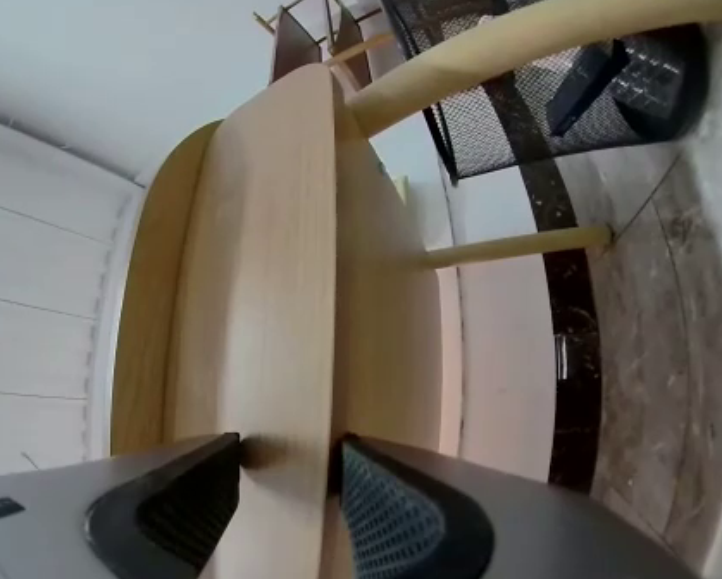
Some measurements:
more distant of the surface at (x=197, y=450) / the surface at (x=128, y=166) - the surface at (x=128, y=166)
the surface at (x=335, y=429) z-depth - 9.3 centimeters
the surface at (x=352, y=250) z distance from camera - 11.8 centimeters
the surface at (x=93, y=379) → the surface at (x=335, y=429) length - 249.5 centimeters
